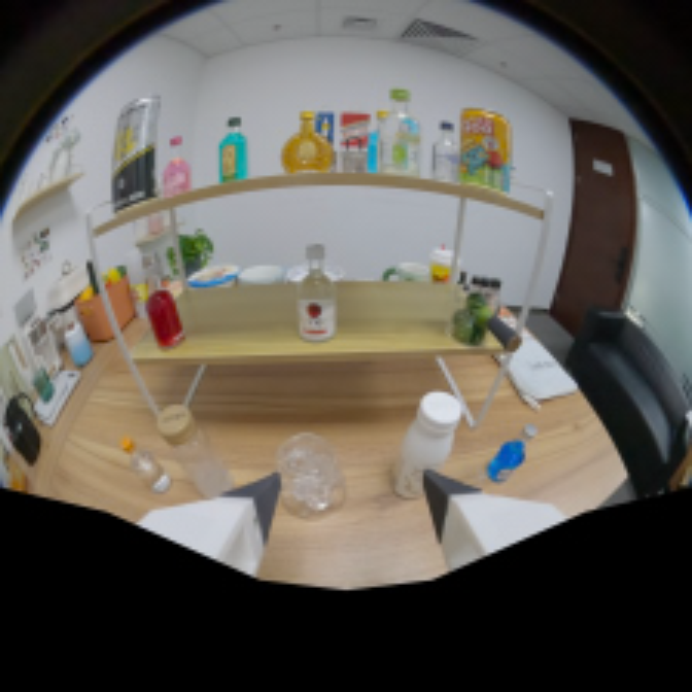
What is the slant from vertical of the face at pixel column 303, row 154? 6 deg
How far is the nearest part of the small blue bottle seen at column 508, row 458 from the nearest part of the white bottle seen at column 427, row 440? 97 mm
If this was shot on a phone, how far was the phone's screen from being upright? 34 deg
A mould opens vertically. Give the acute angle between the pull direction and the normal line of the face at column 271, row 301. 1 deg
